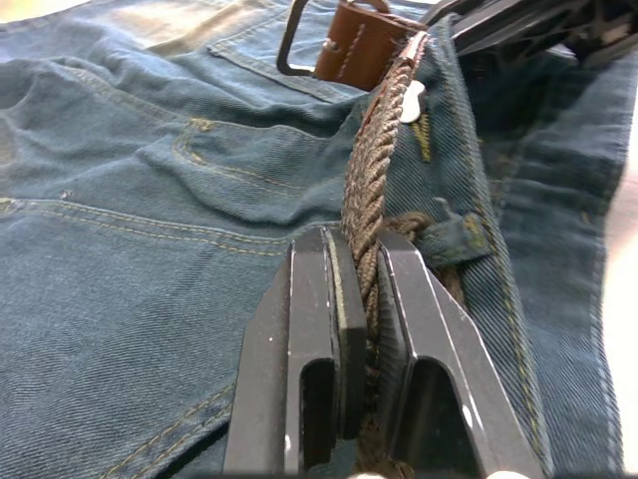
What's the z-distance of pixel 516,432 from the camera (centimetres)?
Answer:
5.2 centimetres.
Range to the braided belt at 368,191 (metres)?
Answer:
0.082 metres.
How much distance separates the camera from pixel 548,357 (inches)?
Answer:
4.9 inches.
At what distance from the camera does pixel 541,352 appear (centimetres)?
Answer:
12.6 centimetres.
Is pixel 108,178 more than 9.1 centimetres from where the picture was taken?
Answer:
Yes.
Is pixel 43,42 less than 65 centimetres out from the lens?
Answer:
Yes.
